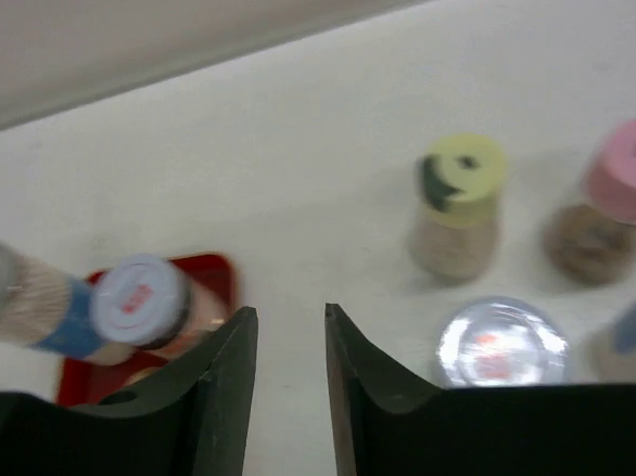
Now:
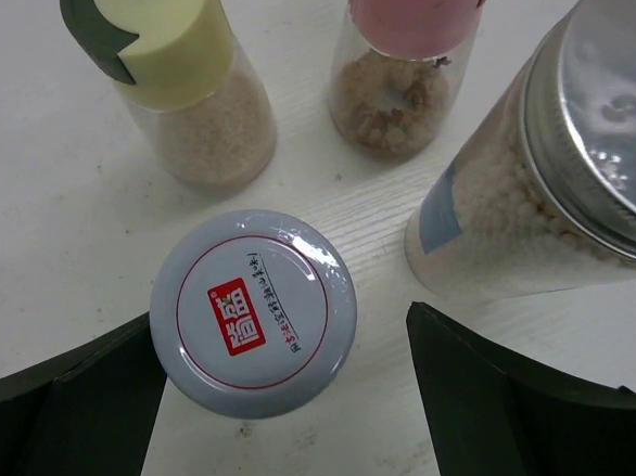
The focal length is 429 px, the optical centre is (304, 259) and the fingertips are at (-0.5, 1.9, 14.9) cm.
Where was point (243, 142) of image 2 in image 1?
[480, 252]
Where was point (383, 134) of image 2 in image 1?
[584, 263]
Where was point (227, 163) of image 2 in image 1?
[462, 263]
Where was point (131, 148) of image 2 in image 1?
[390, 241]
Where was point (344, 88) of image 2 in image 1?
[563, 228]
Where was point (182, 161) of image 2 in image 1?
[433, 256]
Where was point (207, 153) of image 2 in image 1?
[451, 255]
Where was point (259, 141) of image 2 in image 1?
[488, 254]
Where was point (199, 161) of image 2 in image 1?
[444, 258]
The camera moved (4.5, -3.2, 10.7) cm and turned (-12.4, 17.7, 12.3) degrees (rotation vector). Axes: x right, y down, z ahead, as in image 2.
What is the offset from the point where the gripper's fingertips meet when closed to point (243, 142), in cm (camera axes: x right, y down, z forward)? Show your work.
In image 1: (480, 252)
Lens distortion: small
With the camera's turn undone = (480, 252) rotated by (12.4, -17.7, -12.3) degrees = (327, 139)
Shift in x = 327 - 243 = 84 px
Pixels from centre = 327 - 304 = 23 px
Depth = (focal length * move right - pixels from centre * move ahead) / shift = (429 * 4.5 - 23 * 10.7) / 84 = (1930.5 - 246.1) / 84 = 1684.4 / 84 = 20.1 cm
Right of the camera = (x - centre x) * depth / focal length = (243 - 304) * 20.1 / 429 = -2.9 cm
Down from the camera = (y - centre y) * depth / focal length = (142 - 259) * 20.1 / 429 = -5.5 cm
From the fingertips = (right, down, depth) - fingertips = (-2.9, -5.5, 20.1) - (-0.5, 1.9, 14.9) = (-2.4, -7.4, 5.2) cm
Between the fingers? no
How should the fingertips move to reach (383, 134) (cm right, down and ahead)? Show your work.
In image 1: (584, 263)
Lens distortion: small, but the shift is too small to rely on once the turn is undone
Depth ≈ 21.0 cm
Right of the camera = (x - centre x) * depth / focal length = (383 - 304) * 21.0 / 429 = 3.9 cm
Down from the camera = (y - centre y) * depth / focal length = (134 - 259) * 21.0 / 429 = -6.1 cm
From the fingertips = (right, down, depth) - fingertips = (3.9, -6.1, 21.0) - (-0.5, 1.9, 14.9) = (4.4, -8.0, 6.1) cm
Between the fingers? no
